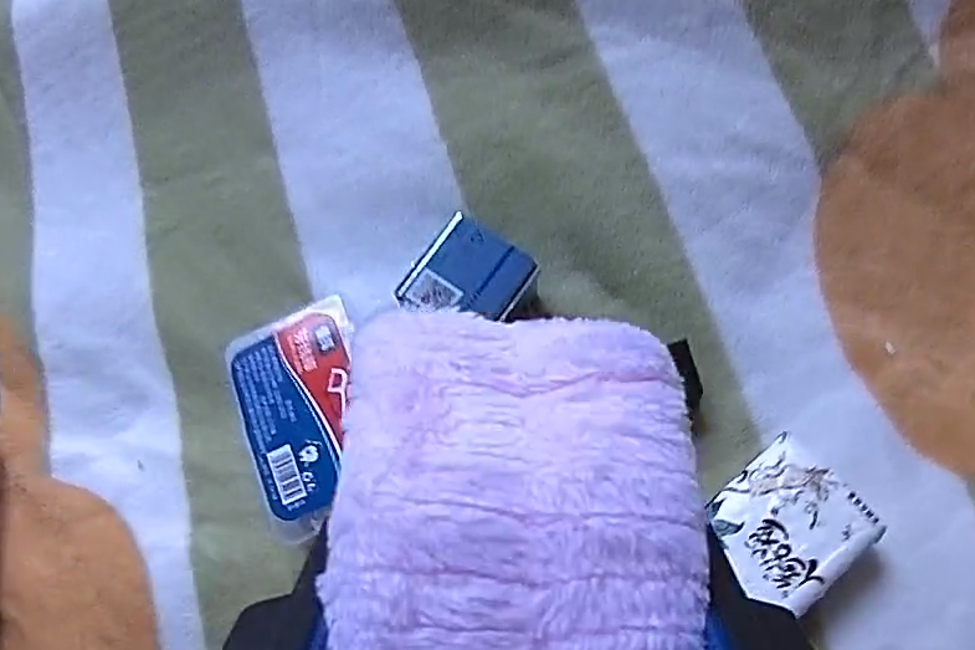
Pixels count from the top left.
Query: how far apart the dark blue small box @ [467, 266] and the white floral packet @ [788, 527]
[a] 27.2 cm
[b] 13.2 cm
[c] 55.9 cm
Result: b
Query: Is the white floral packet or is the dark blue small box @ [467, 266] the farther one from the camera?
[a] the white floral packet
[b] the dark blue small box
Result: b
